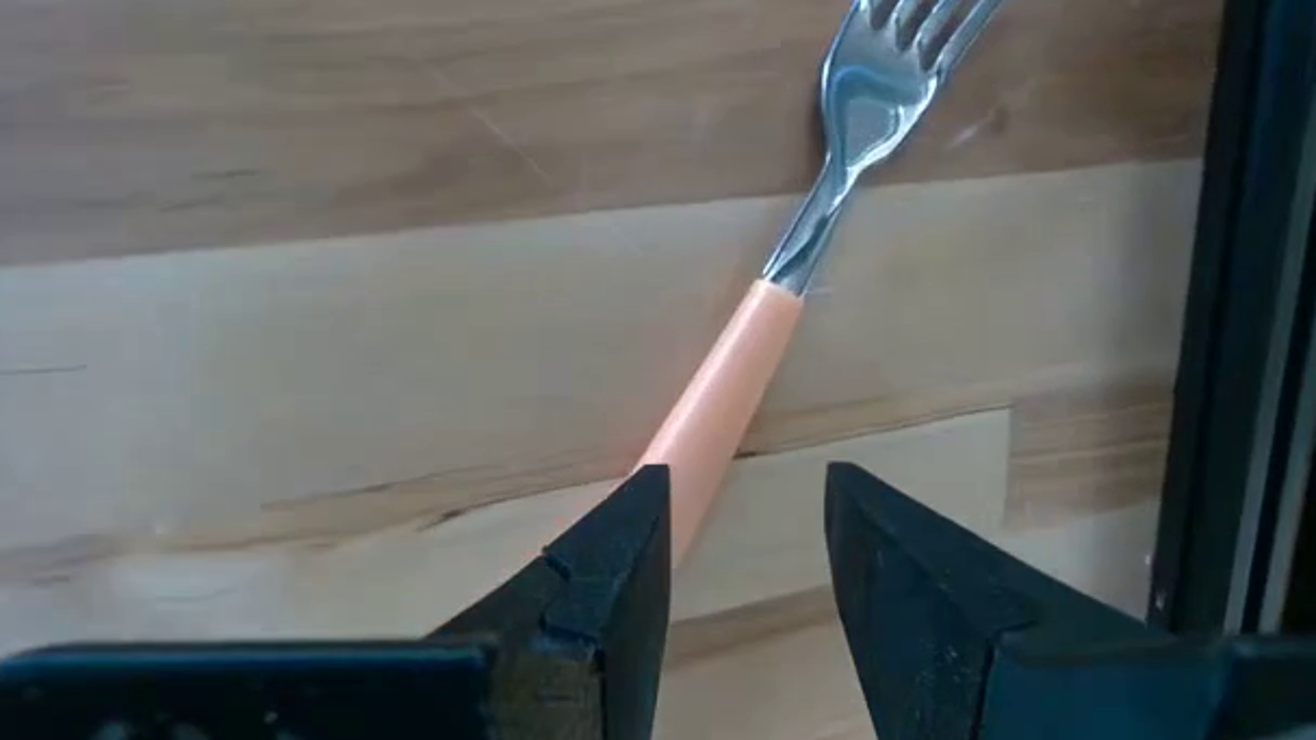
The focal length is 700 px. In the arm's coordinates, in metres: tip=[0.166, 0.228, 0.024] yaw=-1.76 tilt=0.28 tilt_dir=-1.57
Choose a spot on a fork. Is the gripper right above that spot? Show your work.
Fork: at (716, 404)
Where the gripper would land: (684, 403)
Error right in the picture ≈ 0.007 m
Error up in the picture ≈ -0.002 m
Picture right, in the arm's axes = (cos(yaw), sin(yaw)) = (cos(-1.76), sin(-1.76)) = (-0.188, -0.982)
Picture up, in the arm's axes = (-sin(yaw), cos(yaw)) = (0.982, -0.188)
Move = error right × picture right + error up × picture up = 0.007 × (-0.188, -0.982) + (-0.002) × (0.982, -0.188) = (-0.003, -0.006) m
New position = tip + move = (0.166, 0.228) + (-0.003, -0.006) = (0.163, 0.222) m
Distance to move = √((-0.003)² + (-0.006)²) = 0.007 m
Lined up (within 0.02 m)? 0.007 < 0.02, so yes
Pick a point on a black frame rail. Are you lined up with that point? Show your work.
Black frame rail: at (1262, 304)
Where the gripper would land: (684, 403)
Error right in the picture ≈ 0.143 m
Error up in the picture ≈ 0.016 m
Picture right, in the arm's axes = (cos(yaw), sin(yaw)) = (cos(-1.76), sin(-1.76)) = (-0.188, -0.982)
Picture up, in the arm's axes = (-sin(yaw), cos(yaw)) = (0.982, -0.188)
Move = error right × picture right + error up × picture up = 0.143 × (-0.188, -0.982) + 0.016 × (0.982, -0.188) = (-0.011, -0.143) m
New position = tip + move = (0.166, 0.228) + (-0.011, -0.143) = (0.155, 0.085) m
Distance to move = √((-0.011)² + (-0.143)²) = 0.143 m
Lined up (within 0.02 m)? 0.143 ≥ 0.02, so no
